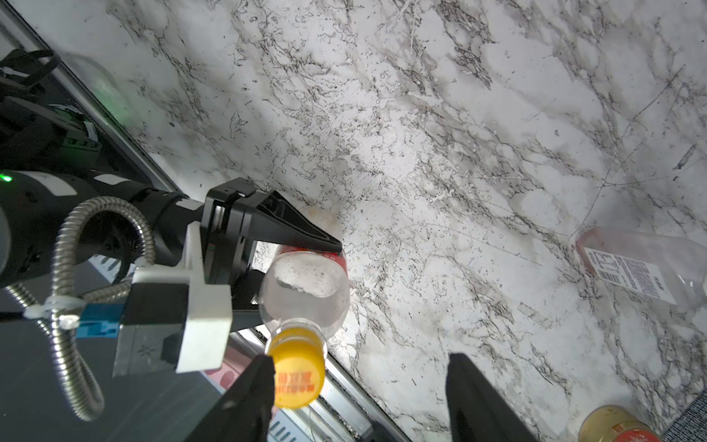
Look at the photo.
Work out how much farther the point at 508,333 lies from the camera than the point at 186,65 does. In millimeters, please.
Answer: 59 mm
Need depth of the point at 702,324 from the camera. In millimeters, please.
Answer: 421 mm
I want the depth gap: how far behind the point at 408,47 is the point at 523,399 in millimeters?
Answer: 57 mm
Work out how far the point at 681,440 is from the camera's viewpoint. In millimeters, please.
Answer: 439 mm
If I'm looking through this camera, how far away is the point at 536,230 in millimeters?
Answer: 391 mm
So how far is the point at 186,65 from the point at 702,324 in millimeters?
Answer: 796 mm
